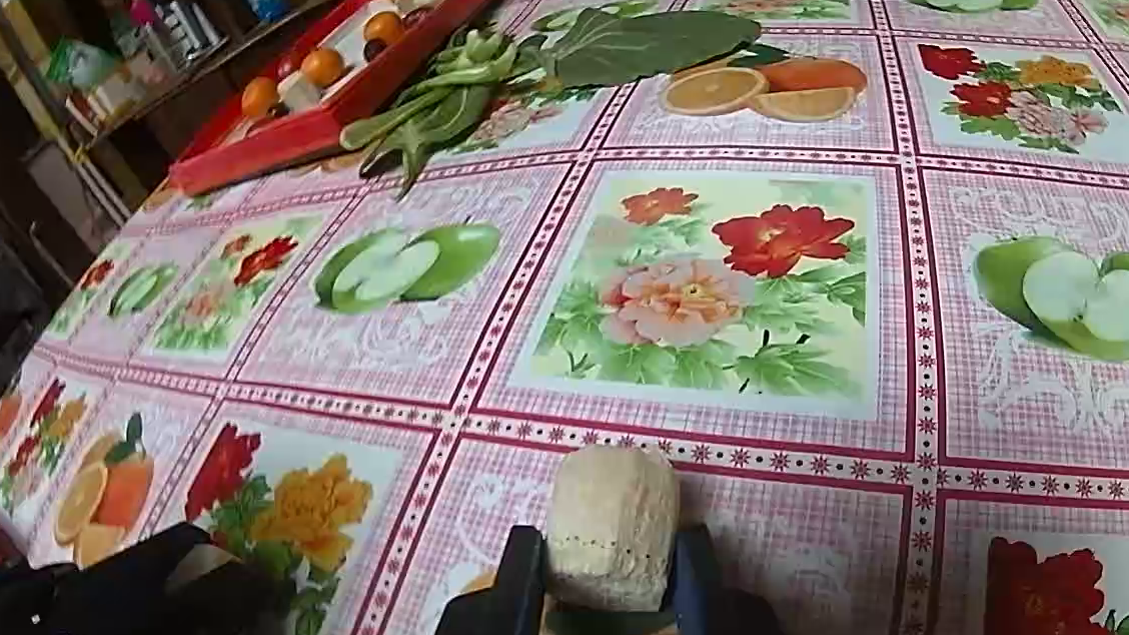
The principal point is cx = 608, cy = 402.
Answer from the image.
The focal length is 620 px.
**Compute the position of the beige fruit chunk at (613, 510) relative to the camera in inches. Axis convention: x right, y down, z forward.**
(0.1, 0.8, 4.3)

